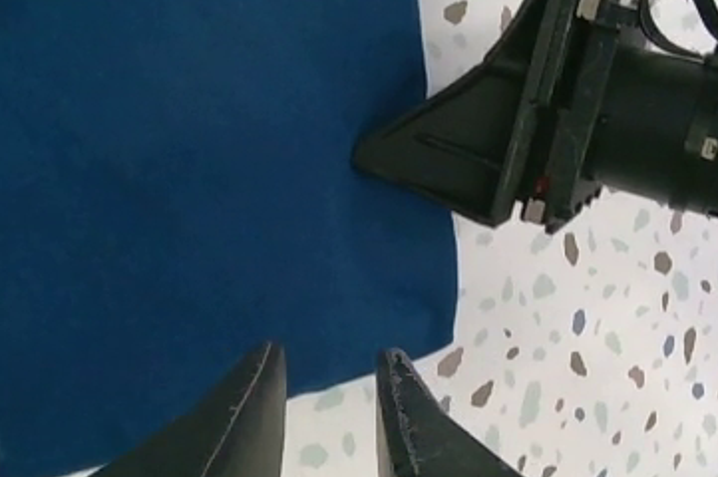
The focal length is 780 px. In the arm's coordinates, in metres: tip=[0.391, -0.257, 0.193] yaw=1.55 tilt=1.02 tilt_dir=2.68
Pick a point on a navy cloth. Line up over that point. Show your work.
Navy cloth: pixel (134, 84)
Where the gripper would land: (83, 311)
Error right in the image: about 0.018 m
Error up in the image: about 0.086 m
Image right, in the arm's axes = (cos(yaw), sin(yaw)) = (cos(1.55), sin(1.55)) = (0.021, 1.000)
Image up, in the arm's axes = (-sin(yaw), cos(yaw)) = (-1.000, 0.021)
Move = error right * image right + error up * image up = 0.018 * (0.021, 1.000) + 0.086 * (-1.000, 0.021) = (-0.086, 0.020) m
Target = tip + move = (0.391, -0.257) + (-0.086, 0.020) = (0.305, -0.237) m
Length of the move = sqrt((-0.086)^2 + 0.020^2) = 0.088 m
Already lined up (within 0.02 m)? 0.088 >= 0.02, so no
